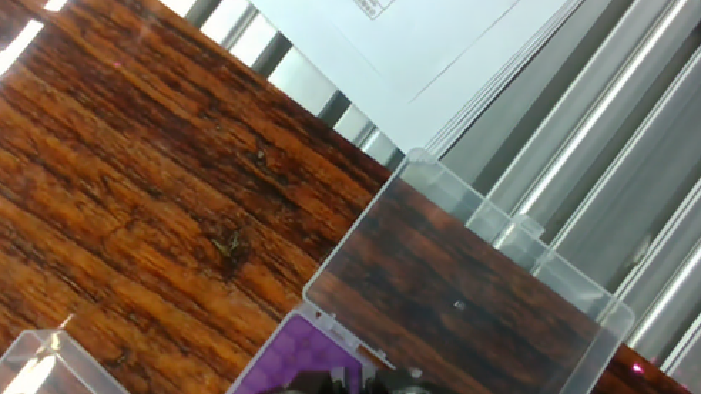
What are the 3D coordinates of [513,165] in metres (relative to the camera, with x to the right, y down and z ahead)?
(0.079, -0.015, 0.311)

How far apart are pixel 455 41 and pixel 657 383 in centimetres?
19.1

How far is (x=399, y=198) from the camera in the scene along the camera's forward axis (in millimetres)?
309

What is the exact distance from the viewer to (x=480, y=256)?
1.010 ft

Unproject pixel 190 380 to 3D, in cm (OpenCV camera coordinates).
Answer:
(-7.6, 8.8, 30.9)

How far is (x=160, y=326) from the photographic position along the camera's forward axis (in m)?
0.310

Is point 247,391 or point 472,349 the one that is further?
point 472,349

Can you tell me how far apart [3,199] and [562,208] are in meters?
0.268

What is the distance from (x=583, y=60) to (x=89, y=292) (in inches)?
10.34

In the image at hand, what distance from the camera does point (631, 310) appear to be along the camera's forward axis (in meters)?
0.296

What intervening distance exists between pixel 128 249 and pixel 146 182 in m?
0.033

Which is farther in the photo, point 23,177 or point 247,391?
point 23,177

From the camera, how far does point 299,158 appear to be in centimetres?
31.1

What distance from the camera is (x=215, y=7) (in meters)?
0.314

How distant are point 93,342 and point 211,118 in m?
0.120

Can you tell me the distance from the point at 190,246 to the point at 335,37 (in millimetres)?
123

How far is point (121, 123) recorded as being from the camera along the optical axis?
1.025ft

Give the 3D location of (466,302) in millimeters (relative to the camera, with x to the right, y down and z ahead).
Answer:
(56, 51, 307)

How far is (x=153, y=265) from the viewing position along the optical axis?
31.1cm

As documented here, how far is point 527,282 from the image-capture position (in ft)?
1.008

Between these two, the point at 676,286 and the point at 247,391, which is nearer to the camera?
the point at 247,391
